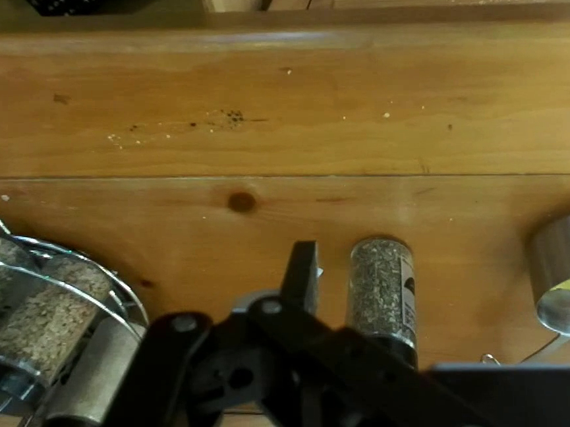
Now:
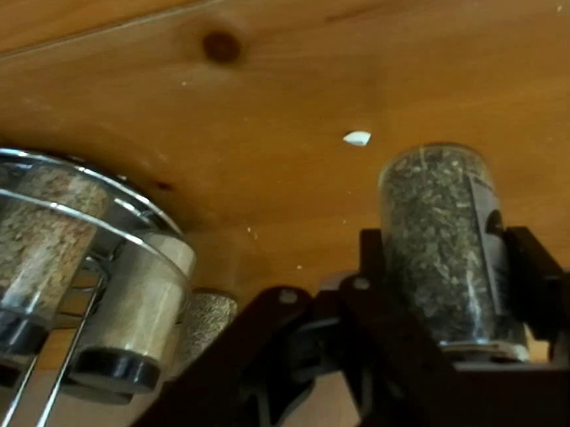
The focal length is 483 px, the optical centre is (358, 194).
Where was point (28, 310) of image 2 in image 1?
[37, 374]
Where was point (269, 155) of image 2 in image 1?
[244, 272]
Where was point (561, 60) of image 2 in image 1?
[449, 245]
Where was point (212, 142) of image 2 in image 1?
[204, 258]
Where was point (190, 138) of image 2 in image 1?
[189, 252]
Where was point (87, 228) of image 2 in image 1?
[91, 312]
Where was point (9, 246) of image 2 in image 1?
[35, 320]
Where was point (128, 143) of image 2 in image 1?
[135, 249]
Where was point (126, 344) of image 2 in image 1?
[93, 415]
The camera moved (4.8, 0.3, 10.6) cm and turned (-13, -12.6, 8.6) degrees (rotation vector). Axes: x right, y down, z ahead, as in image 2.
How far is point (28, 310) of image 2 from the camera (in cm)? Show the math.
Same point in image 1: (37, 374)
Lens distortion: small
Corrected for the turn = (37, 374) rotated by (13, 12.6, -8.6) degrees = (203, 276)
Shift in x = 203 - 28 = 175 px
Pixels from centre = 203 - 358 = -155 px
Depth = (focal length * move right - pixels from centre * move ahead) / shift = (483 * 4.8 - (-155) * 10.6) / 175 = (2318.4 - (-1643)) / 175 = 3961.4 / 175 = 22.6 cm
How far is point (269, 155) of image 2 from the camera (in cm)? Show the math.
Same point in image 1: (244, 272)
Lens distortion: small
Corrected for the turn = (244, 272) rotated by (13, 12.6, -8.6) degrees = (357, 169)
Shift in x = 357 - 269 = 88 px
Pixels from centre = 357 - 358 = -1 px
Depth = (focal length * move right - pixels from centre * move ahead) / shift = (483 * 4.8 - (-1) * 10.6) / 88 = (2318.4 - (-10.6)) / 88 = 2329 / 88 = 26.5 cm
